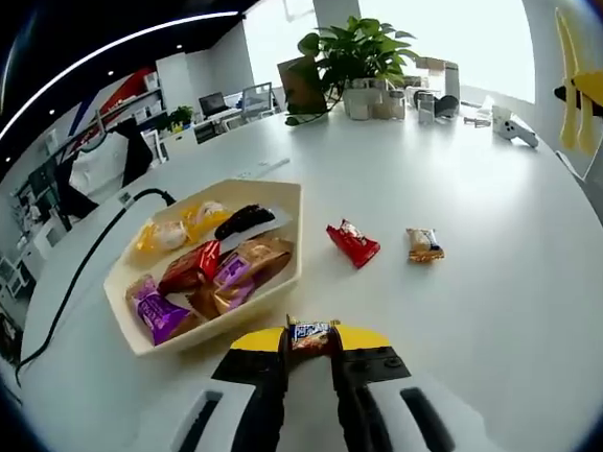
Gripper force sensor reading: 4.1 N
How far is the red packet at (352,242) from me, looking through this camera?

Around 163 mm

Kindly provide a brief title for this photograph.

Gripper Sorting Wrapped Snacks

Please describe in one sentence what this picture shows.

A gripper with yellow-tipped fingers holds a small wrapped snack over a white table, beside a shallow container of other wrapped snacks, with an office-like room in the background.

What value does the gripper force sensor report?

4.1 N

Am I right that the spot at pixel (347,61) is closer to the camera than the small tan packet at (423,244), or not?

Nope

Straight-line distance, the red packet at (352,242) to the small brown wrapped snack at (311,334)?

Around 79 mm

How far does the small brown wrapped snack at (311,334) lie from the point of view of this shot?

Around 108 mm

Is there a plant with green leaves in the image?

Yes, there is.

